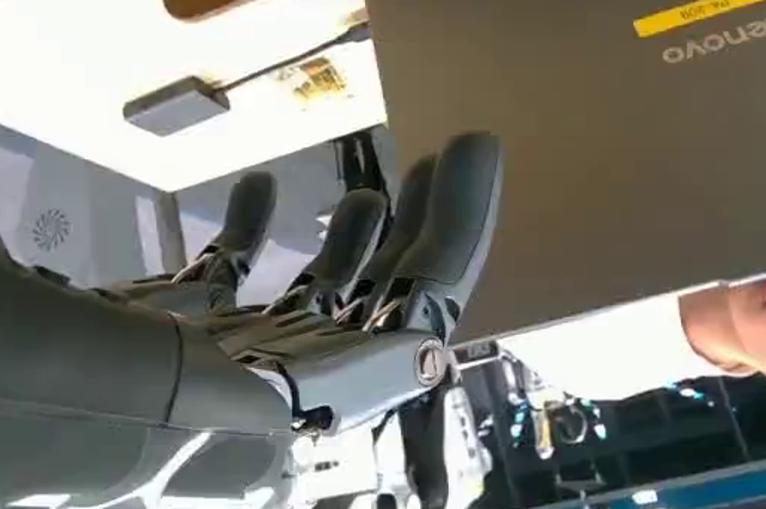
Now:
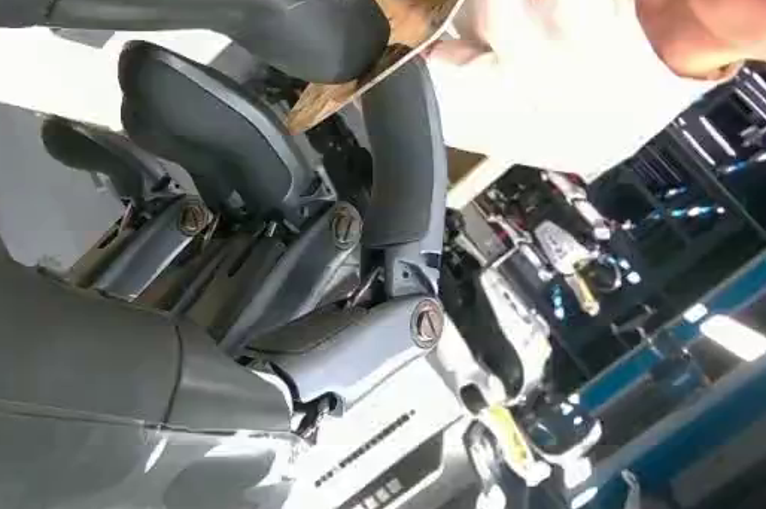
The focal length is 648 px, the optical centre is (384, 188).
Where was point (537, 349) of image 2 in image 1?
[468, 485]
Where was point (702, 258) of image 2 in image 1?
[677, 441]
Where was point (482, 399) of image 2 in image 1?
out of view
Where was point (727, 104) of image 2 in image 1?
hidden
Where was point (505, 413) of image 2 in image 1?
out of view
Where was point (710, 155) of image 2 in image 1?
hidden
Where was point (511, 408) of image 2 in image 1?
out of view
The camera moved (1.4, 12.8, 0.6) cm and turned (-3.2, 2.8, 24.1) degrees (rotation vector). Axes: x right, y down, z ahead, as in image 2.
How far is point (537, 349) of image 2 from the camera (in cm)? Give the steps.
Match in image 1: (468, 485)
Lens distortion: small
Corrected for the turn = (468, 485) rotated by (3.2, -2.8, -24.1) degrees = (538, 389)
Shift in y = 389 − 349 = 40 px
Pixels from centre = 389 − 188 = 201 px
Depth = (focal length × move down − pixels from centre × move ahead) ÷ shift = (648 × 12.8 − 201 × 0.6) ÷ 40 = (8294.4 − 120.6) ÷ 40 = 8173.8 ÷ 40 = 204.3 cm
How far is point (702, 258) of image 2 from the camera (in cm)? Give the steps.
Match in image 1: (677, 441)
Lens distortion: small
Corrected for the turn = (677, 441) rotated by (3.2, -2.8, -24.1) degrees = (703, 267)
Shift in y = 267 − 258 = 9 px, too small to triangulate
Depth ≈ 560.0 cm
